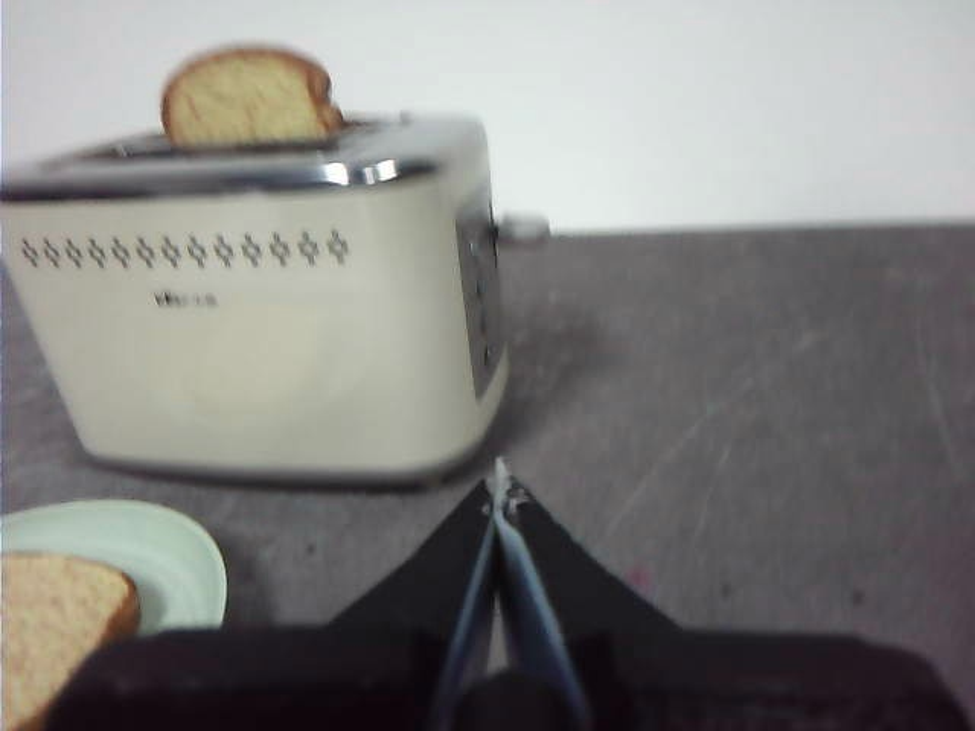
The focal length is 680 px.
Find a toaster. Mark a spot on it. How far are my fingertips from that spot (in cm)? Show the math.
Where the fingertips would meet: pixel (499, 496), depth ≈ 13.4 cm
Toaster: pixel (258, 320), depth ≈ 32.4 cm
Ahead = object depth - fingertip depth = 32.4 - 13.4 = 19.0 cm
Right of the fingertips ≈ -11.3 cm
Down from the fingertips ≈ -4.6 cm
Distance = √(ahead² + right² + down²) = √(19.0² + (-11.3)² + (-4.6)²) = 22.6 cm
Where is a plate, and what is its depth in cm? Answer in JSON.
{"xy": [159, 556], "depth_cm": 32.8}
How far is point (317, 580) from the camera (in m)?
0.323
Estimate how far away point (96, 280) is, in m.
0.331
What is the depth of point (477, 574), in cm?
9.9
